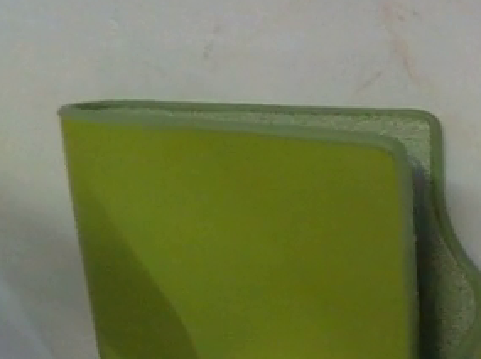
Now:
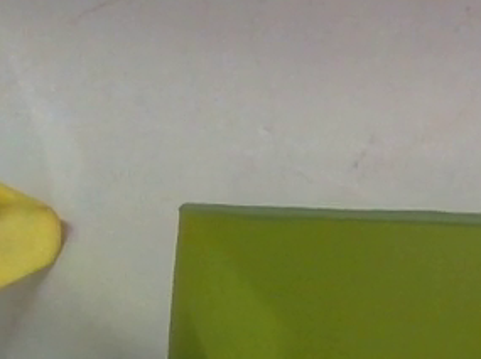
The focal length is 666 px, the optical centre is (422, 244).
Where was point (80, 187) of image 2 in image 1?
out of view
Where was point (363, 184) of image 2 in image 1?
[217, 75]
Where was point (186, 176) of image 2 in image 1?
[52, 68]
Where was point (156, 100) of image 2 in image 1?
out of view
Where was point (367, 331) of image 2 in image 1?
[231, 227]
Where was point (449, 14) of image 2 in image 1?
out of view
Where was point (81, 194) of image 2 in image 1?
out of view
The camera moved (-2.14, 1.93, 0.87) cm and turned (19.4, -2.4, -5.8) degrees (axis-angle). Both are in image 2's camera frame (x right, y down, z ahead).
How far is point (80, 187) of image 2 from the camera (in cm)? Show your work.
Match in image 1: out of view, so can't triangulate
Estimated depth ≈ 16.1 cm
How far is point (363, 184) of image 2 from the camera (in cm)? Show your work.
Match in image 1: (217, 75)
Lens distortion: small
Without the rotation = (217, 75) rotated by (-19.4, 2.4, 5.8) degrees = (259, 287)
Parallax in x = 259 - 363 = -104 px
Pixels from centre = 259 - 422 = -163 px
Depth = (focal length × move right - pixels from centre × move ahead) / parallax = (666 × (-2.14) - (-163) × 0.87) / (-104) = (-1425.24 - (-141.81)) / (-104) = -1283.43 / (-104) = 12.3 cm
